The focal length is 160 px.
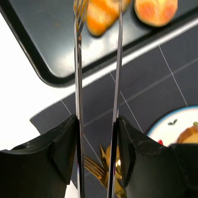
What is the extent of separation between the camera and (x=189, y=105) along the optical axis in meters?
0.294

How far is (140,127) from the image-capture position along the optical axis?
0.300m

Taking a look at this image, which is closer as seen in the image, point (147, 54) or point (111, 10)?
point (111, 10)

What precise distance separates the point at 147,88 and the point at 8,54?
251 millimetres

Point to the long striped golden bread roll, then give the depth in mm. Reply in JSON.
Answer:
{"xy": [103, 16], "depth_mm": 241}

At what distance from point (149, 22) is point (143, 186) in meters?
0.250

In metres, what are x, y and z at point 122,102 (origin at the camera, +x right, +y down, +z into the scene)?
(0.043, 0.007, 0.294)

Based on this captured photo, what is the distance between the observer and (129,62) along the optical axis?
0.930 ft

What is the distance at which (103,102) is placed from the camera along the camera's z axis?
0.294 metres

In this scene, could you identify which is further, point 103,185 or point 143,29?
point 103,185

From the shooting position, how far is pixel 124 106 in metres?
0.294

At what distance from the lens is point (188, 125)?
29.3cm

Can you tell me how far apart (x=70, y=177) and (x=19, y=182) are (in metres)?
0.084

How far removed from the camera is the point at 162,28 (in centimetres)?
26.6

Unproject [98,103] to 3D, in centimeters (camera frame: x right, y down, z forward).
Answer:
(-0.2, 0.8, 29.4)

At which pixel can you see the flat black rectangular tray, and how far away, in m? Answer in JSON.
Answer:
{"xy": [36, 37], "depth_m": 0.277}

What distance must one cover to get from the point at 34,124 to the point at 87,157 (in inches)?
4.63

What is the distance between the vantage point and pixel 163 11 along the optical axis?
23.9 centimetres

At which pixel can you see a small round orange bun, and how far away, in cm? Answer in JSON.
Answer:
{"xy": [156, 9], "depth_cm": 23.8}

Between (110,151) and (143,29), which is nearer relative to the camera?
(143,29)
